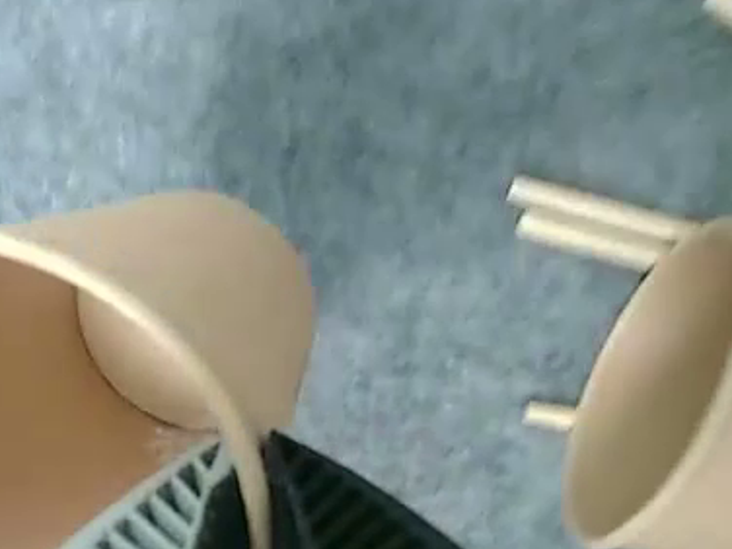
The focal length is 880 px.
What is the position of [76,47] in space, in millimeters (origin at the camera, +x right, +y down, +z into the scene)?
(-66, -52, 204)

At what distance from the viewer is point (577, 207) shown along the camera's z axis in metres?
0.21

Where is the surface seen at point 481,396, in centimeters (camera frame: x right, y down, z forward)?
(2.9, 3.1, 22.3)

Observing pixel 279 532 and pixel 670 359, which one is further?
pixel 670 359

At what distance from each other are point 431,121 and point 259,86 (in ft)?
0.13

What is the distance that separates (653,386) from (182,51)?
0.436 feet

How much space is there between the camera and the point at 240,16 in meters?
0.20

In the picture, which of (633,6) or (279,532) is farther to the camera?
(633,6)

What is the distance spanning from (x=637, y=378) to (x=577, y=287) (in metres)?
0.03

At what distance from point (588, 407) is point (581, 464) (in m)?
0.01

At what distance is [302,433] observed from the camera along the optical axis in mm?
224

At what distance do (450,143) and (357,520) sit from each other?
0.392 feet

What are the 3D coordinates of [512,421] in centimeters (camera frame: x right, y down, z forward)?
(3.7, 3.7, 22.4)

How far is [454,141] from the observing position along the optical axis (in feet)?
0.69

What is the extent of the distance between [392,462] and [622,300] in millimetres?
70

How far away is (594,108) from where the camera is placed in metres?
0.21

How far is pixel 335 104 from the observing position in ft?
0.68

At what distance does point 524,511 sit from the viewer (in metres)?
0.23

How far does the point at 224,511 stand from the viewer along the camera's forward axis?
114 millimetres

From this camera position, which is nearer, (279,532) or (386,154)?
(279,532)

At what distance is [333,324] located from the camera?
0.716 feet
